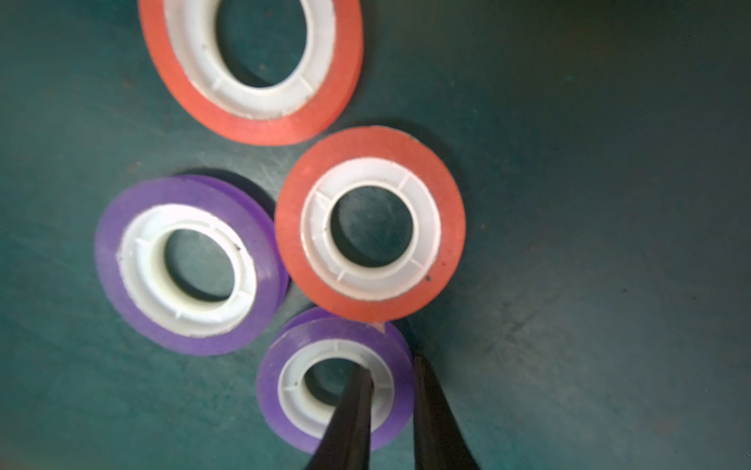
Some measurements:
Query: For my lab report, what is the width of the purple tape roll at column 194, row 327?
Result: About 5.5 cm across.
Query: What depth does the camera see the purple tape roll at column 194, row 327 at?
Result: It's 8.5 cm away.
